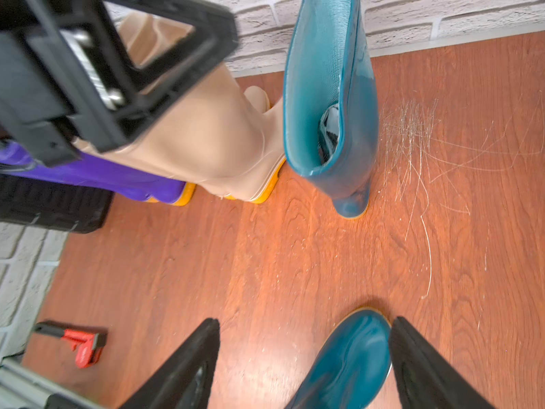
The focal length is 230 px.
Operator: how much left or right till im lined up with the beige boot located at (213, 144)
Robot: Maybe 12.2 centimeters to the left.
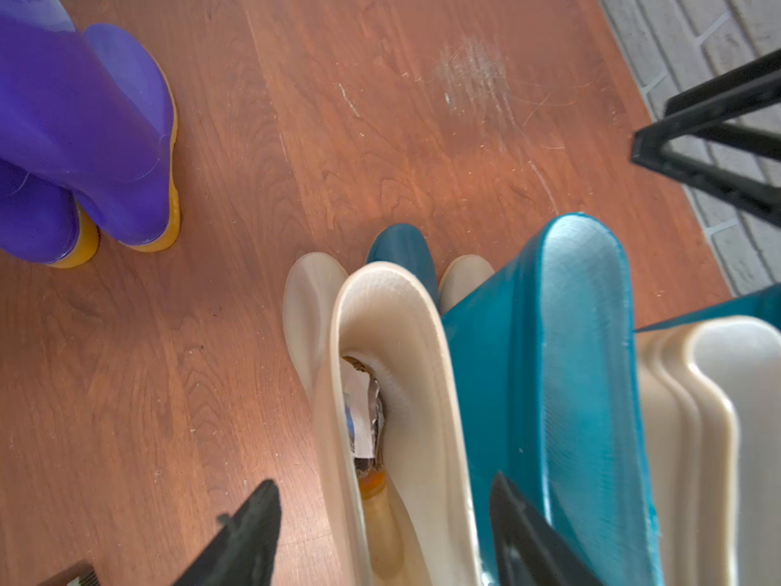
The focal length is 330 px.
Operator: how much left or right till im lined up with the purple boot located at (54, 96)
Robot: Maybe 18.8 centimeters to the left.
